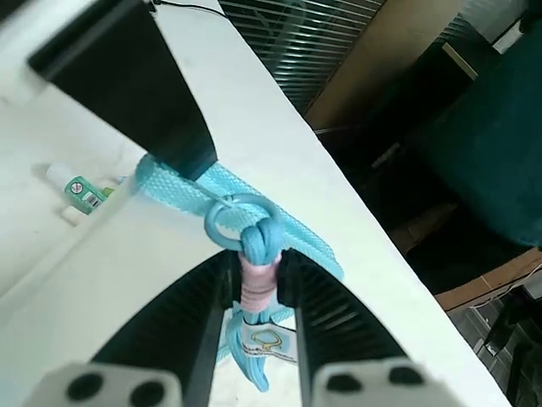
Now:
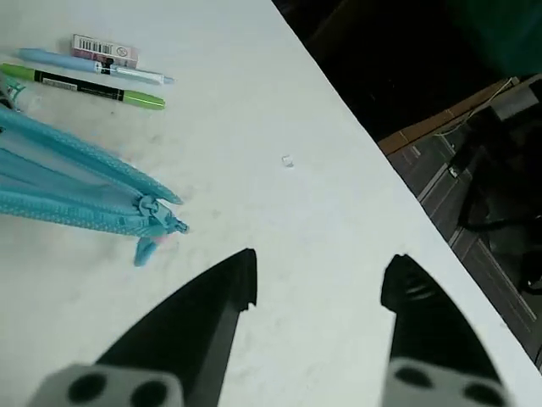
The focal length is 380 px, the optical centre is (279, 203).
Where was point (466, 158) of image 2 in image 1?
[503, 335]
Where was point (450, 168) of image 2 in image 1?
[487, 344]
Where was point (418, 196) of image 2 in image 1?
hidden
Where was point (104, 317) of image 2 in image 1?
out of view
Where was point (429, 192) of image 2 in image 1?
hidden
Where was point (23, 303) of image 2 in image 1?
out of view
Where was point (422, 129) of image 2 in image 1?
[458, 298]
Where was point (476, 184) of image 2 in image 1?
[517, 366]
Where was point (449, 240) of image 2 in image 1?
out of view
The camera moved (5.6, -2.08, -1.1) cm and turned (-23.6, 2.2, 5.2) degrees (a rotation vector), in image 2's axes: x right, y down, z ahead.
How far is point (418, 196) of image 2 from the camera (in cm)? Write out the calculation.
Same point in image 1: hidden, so can't triangulate
Depth by eye ≈ 162.3 cm
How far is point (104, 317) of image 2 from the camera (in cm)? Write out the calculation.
Same point in image 1: out of view, so can't triangulate
Depth by eye ≈ 32.1 cm
